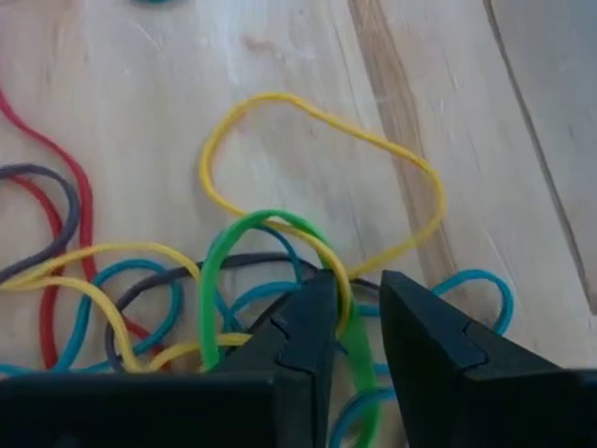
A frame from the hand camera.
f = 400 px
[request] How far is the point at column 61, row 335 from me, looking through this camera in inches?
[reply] 4.7 inches.
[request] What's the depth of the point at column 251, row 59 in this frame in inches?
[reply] 5.2 inches.
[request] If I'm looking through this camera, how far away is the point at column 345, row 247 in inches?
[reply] 4.6 inches.
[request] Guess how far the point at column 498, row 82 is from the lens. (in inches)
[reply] 4.9 inches.
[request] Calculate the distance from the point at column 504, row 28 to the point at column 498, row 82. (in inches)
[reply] 0.8 inches.
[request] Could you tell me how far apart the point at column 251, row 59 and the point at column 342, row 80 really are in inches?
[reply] 1.2 inches.
